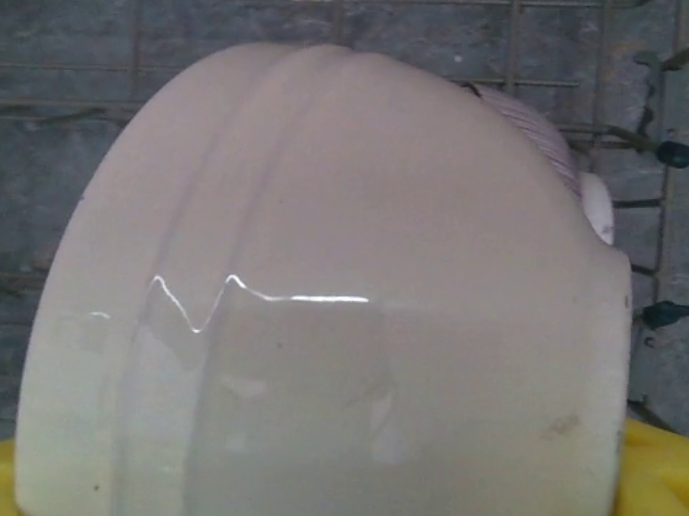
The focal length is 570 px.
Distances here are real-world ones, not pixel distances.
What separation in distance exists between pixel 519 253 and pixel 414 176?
15 millimetres

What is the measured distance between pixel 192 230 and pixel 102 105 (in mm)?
313

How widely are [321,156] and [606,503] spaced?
2.04 inches

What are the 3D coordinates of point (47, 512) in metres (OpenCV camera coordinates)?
(-0.032, 0.027, 0.062)

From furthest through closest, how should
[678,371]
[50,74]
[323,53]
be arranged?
[50,74]
[678,371]
[323,53]

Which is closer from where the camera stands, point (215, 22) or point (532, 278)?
point (532, 278)

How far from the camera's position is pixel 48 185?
1.127 feet

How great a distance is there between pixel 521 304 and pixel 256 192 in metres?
0.033

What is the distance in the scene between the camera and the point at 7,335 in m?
0.353

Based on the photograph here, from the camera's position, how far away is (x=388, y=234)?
0.208ft

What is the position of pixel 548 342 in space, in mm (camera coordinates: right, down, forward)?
(23, 10, 65)

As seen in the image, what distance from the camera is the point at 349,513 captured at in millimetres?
59

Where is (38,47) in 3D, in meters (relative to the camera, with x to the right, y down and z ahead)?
(-0.187, -0.129, 0.338)

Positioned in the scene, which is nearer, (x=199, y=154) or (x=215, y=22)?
(x=199, y=154)

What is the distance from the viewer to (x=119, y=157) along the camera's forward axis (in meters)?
0.069

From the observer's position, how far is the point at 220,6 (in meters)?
0.326

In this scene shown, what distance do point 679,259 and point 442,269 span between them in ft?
0.992

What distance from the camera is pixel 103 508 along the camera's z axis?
6.2 cm

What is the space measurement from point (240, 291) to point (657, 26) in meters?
0.331

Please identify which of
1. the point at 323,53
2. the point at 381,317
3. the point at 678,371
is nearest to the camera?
the point at 381,317

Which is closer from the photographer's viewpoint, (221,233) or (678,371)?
(221,233)

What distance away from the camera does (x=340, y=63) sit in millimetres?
80

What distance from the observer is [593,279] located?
70mm
